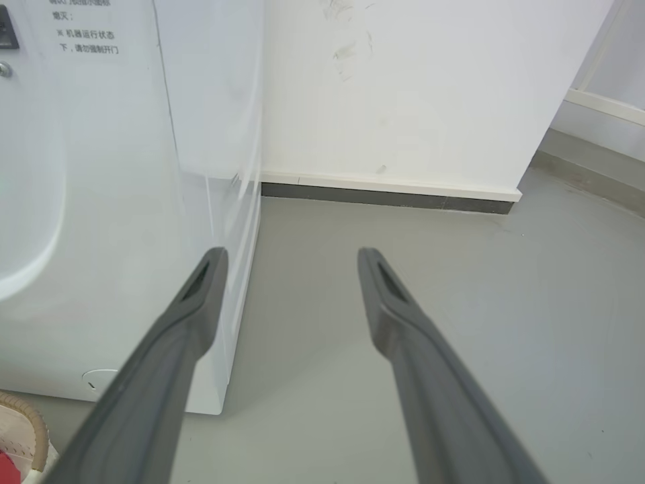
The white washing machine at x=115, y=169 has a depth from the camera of 7.8 in.
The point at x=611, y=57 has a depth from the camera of 45.2 in.
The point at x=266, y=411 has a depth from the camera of 19.1 in.
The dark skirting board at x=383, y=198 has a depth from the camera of 36.8 in.
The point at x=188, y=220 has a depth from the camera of 9.1 in.
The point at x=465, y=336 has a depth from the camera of 24.8 in.
